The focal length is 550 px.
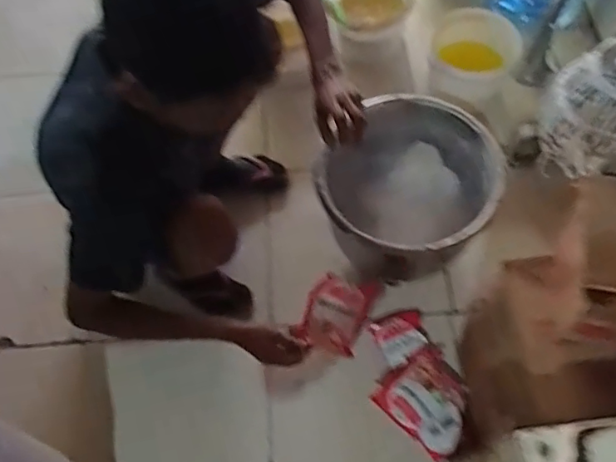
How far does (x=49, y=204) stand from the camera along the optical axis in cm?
144.8

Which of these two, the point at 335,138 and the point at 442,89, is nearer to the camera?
the point at 335,138

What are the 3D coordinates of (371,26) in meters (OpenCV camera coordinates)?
(0.168, -0.545, 1.459)

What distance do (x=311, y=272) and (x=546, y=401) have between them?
0.693m

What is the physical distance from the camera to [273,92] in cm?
162.9

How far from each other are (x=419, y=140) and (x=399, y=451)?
2.083 ft

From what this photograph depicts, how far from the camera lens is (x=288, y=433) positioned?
1.132 metres

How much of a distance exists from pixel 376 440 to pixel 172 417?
429 millimetres

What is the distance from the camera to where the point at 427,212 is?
42.34 inches

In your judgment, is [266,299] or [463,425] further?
[266,299]

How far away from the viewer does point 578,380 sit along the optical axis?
74.3 cm

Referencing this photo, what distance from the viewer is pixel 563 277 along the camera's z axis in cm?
79.0

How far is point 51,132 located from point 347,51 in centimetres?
87.0

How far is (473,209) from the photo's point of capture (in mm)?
1067

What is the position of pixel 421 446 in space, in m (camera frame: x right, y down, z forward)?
(0.220, 0.418, 1.063)

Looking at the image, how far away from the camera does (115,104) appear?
77.4cm

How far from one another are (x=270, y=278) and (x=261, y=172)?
10.38 inches

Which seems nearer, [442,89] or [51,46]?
[442,89]

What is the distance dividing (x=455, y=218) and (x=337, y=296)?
28.7cm

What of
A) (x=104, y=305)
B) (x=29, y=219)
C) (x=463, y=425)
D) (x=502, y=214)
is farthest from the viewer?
(x=29, y=219)

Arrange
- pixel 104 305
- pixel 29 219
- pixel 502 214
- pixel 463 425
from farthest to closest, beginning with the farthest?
1. pixel 29 219
2. pixel 502 214
3. pixel 463 425
4. pixel 104 305

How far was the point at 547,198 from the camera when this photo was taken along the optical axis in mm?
1227

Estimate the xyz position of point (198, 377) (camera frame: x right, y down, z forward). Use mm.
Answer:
(-236, 316, 1190)
